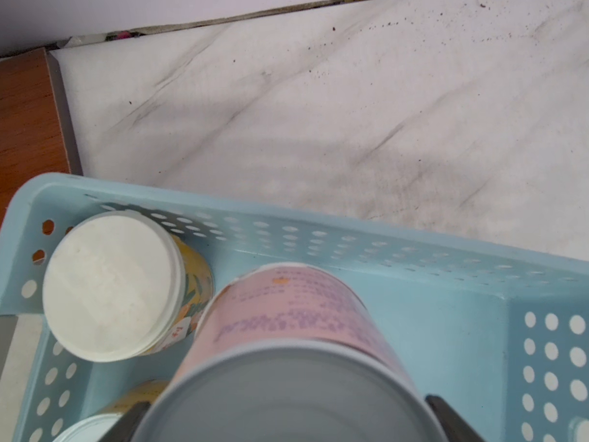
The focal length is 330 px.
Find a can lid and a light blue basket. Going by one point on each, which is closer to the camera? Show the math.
Can lid: at (113, 274), depth ≈ 15.5 cm
Light blue basket: at (502, 323), depth ≈ 21.8 cm
Comparison: 15.5 < 21.8
Closer: can lid
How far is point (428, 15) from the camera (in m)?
0.268
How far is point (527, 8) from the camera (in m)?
0.268
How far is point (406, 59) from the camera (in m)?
0.260
